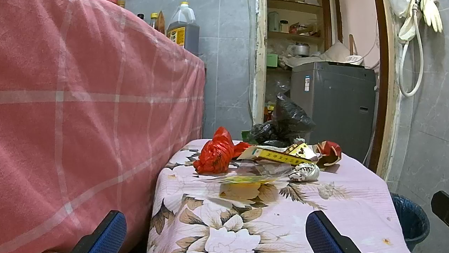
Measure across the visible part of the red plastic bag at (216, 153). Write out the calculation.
True size ≈ 5.2 cm
Edges: (203, 146), (230, 161)
Size in pixels = sqrt((230 - 203)^2 + (161 - 146)^2) = 31 px
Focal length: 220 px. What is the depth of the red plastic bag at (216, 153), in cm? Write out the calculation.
Depth = focal length * true size / size in pixels = 220 * 5.2 / 31 = 36.9 cm
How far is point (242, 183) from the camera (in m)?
0.322
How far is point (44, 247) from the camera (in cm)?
12.8
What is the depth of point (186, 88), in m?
0.544
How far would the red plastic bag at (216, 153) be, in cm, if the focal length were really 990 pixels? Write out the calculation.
Depth = focal length * true size / size in pixels = 990 * 5.2 / 31 = 166.1 cm
